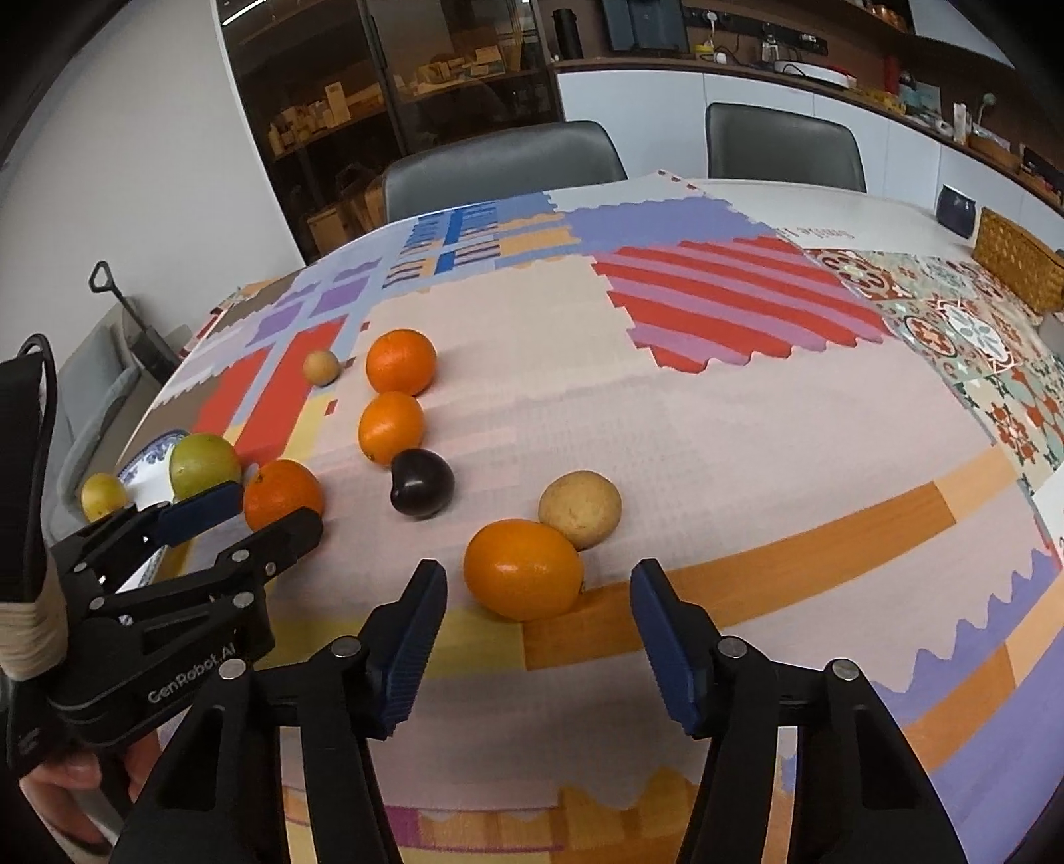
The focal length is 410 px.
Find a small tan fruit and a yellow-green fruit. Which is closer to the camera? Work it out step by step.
Small tan fruit: at (582, 502), depth ≈ 12.8 cm
Yellow-green fruit: at (205, 460), depth ≈ 16.8 cm
Compare the depths: 12.8 < 16.8
Closer to the camera: small tan fruit
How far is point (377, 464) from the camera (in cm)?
18.9
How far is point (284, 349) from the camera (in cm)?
31.0
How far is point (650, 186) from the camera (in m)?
0.448
